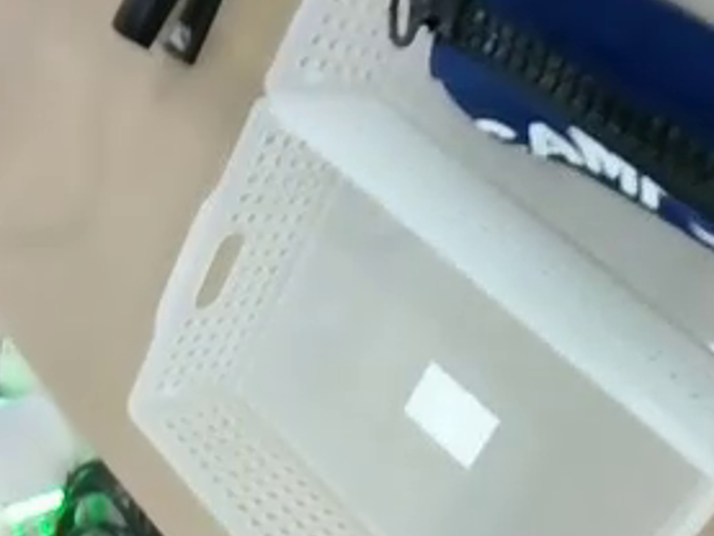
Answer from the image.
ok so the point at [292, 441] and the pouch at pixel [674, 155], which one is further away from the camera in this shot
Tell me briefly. The point at [292, 441] is deeper.
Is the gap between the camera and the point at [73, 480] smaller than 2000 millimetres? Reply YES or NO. YES
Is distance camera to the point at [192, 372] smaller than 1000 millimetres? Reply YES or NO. YES
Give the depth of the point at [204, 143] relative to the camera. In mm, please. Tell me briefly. Maybe 594 millimetres.
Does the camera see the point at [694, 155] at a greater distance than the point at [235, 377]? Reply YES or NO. NO
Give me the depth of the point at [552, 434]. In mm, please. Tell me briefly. It's 451 millimetres away.
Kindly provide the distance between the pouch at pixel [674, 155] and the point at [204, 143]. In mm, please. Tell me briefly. Approximately 354 millimetres.
